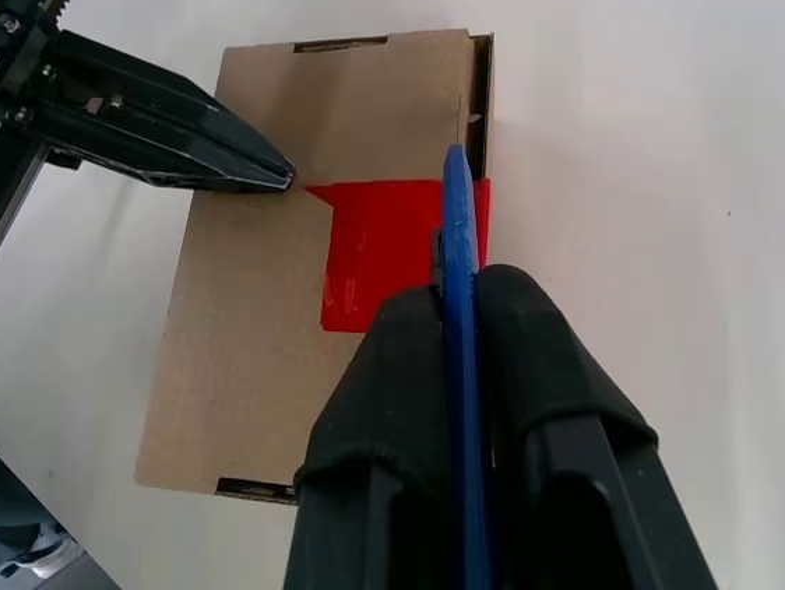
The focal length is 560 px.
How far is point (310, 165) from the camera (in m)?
0.169
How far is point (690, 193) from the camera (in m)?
0.202
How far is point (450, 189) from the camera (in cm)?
10.6
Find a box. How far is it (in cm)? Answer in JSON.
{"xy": [363, 108], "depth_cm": 17.1}
